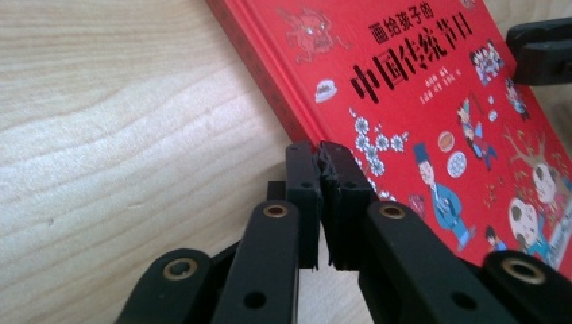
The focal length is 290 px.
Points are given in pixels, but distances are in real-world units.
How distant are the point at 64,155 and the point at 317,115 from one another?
7.6cm

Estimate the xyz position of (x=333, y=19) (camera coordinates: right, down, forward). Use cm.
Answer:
(1.9, -5.5, 11.3)

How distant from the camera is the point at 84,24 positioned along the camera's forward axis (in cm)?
8.9

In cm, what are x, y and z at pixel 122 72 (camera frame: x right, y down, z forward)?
(-5.1, -2.8, 9.1)

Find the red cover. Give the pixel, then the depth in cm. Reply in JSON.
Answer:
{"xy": [417, 87], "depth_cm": 13.3}

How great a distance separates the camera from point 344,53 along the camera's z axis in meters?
0.112

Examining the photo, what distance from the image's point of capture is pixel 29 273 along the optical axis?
72mm

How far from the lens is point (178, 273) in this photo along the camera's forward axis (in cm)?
6.0

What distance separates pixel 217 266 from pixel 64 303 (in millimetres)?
44

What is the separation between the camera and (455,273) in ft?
0.170

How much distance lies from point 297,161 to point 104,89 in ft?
0.204

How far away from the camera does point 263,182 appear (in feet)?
0.346

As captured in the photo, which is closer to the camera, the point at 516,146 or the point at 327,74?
the point at 327,74

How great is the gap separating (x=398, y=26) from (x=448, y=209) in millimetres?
87

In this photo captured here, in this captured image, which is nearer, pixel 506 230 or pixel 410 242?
pixel 410 242

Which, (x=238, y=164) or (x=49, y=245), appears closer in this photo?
(x=49, y=245)

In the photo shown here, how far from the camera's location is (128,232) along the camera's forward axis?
0.083 meters

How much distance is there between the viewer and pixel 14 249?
0.071 meters
